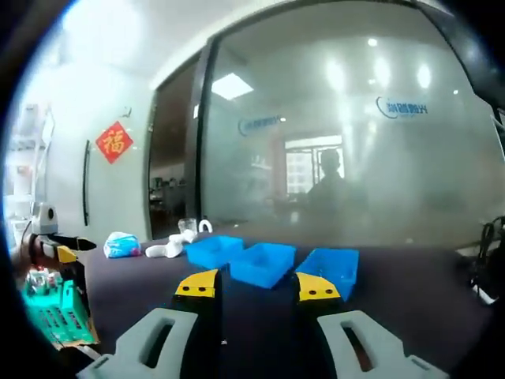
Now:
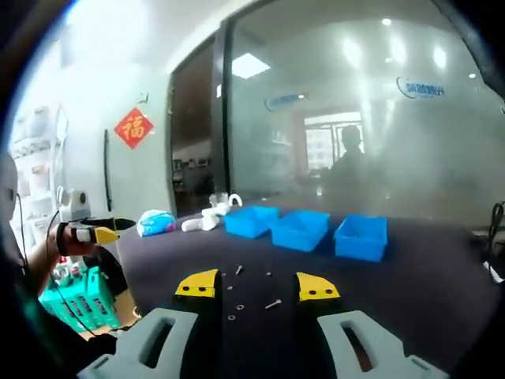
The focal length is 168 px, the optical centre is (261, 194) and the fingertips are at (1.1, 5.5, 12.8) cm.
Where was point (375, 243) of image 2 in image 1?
[344, 281]
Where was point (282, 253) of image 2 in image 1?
[241, 289]
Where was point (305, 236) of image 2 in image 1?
[266, 271]
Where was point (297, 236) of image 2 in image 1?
[257, 271]
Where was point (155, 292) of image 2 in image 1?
[118, 317]
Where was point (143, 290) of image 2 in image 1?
[105, 315]
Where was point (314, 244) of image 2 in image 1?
[275, 280]
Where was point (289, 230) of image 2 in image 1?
[250, 264]
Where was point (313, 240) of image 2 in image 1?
[275, 275]
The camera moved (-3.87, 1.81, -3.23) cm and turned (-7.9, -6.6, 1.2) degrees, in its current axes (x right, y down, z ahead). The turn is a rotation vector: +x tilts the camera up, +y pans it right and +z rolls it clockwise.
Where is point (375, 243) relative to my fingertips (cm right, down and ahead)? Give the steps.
Same point in image 1: (344, 281)
Lens distortion: too large to triangulate
Depth by eye ≈ 26.6 cm
Right of the camera ≈ 22.6 cm
Down from the camera ≈ 9.6 cm
Offset = (right, down, depth) - fingertips = (22.6, 9.6, 26.6) - (1.1, 5.5, 12.8) = (21.5, 4.1, 13.8) cm
Between the fingers? no
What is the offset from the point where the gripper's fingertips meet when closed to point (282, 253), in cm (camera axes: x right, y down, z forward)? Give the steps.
Same point in image 1: (241, 289)
Lens distortion: too large to triangulate
Depth by eye ≈ 36.7 cm
Right of the camera ≈ 4.9 cm
Down from the camera ≈ 13.5 cm
Offset = (right, down, depth) - fingertips = (4.9, 13.5, 36.7) - (1.1, 5.5, 12.8) = (3.8, 8.0, 23.9) cm
Between the fingers? no
